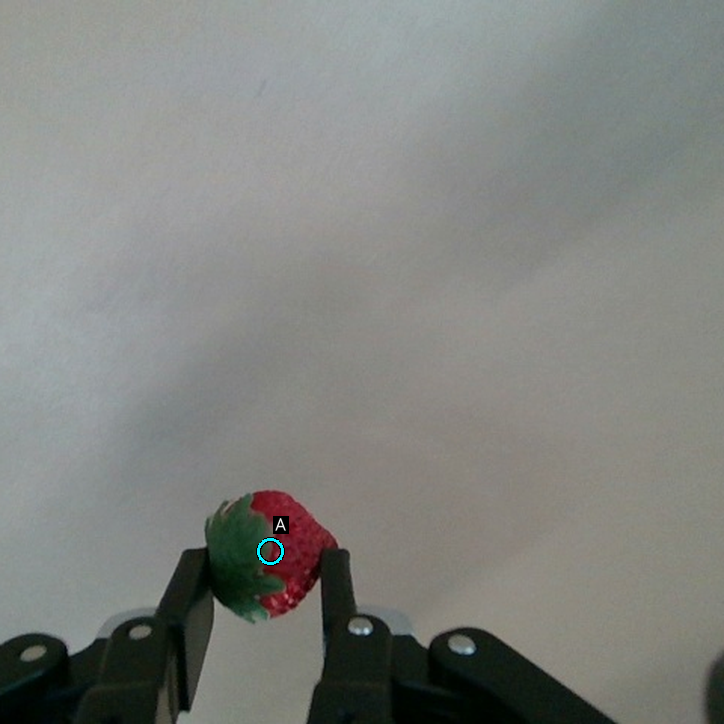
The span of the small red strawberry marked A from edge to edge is 3.1 centimetres.
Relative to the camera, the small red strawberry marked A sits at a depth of 14.4 centimetres.
